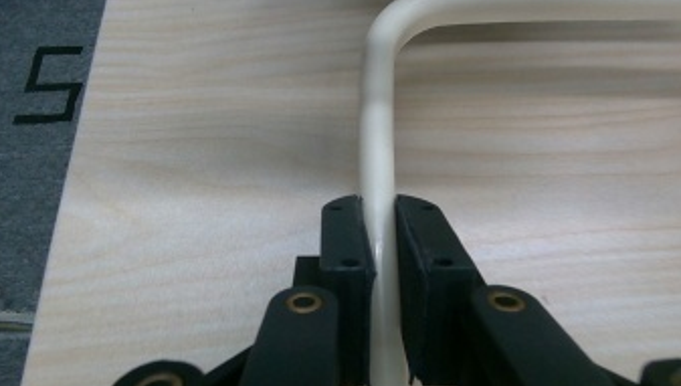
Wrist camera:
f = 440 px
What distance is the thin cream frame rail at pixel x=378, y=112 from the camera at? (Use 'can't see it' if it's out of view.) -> Maybe 11.5 centimetres.
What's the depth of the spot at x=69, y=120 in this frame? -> It's about 89.8 centimetres away.
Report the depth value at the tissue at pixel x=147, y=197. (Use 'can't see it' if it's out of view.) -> can't see it
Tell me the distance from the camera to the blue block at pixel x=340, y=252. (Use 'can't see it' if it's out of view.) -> can't see it
